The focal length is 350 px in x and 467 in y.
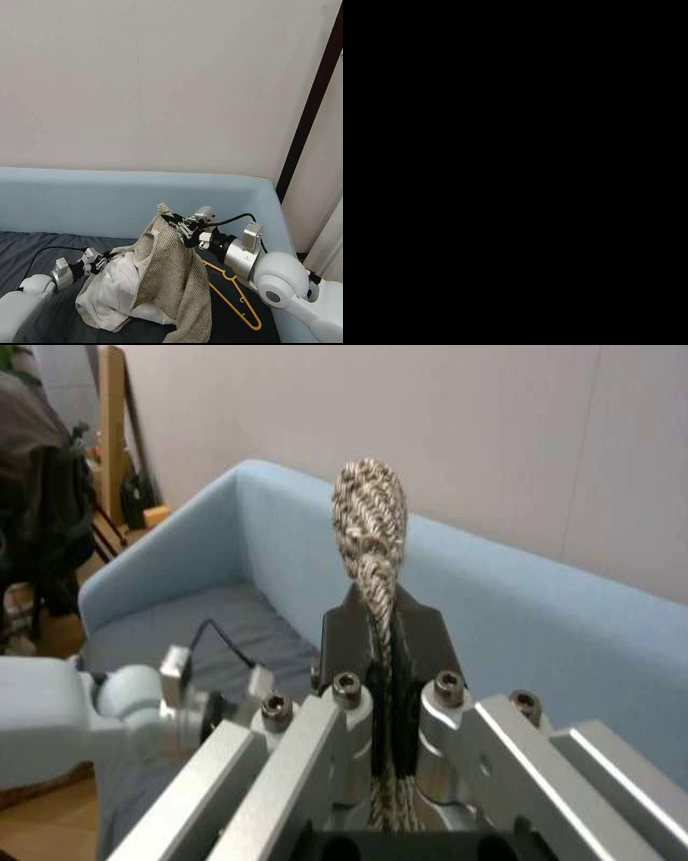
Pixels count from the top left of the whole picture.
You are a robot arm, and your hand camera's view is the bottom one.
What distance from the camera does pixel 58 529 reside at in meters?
1.573

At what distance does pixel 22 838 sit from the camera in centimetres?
108.9

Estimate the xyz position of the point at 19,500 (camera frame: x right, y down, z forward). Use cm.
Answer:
(-133.9, -31.5, 141.3)

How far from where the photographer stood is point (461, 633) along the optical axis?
26.12 inches

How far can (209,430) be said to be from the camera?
1.900m

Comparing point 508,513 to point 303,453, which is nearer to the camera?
point 508,513

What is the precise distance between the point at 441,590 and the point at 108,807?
0.736 meters

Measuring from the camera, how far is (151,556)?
4.111 ft

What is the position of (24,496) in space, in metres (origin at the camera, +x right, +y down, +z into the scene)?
(-1.320, -0.330, 1.422)

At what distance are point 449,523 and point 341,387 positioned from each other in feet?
1.486

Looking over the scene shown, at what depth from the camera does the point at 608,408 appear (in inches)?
20.85

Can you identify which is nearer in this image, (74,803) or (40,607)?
(74,803)

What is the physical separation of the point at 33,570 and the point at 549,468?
78.74 inches

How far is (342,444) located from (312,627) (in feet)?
1.411

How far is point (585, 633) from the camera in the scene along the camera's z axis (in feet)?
1.625

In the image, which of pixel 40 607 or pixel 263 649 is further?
pixel 40 607

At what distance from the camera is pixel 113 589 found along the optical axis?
1.199 m

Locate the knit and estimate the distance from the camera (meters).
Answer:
(371,534), 0.125 meters
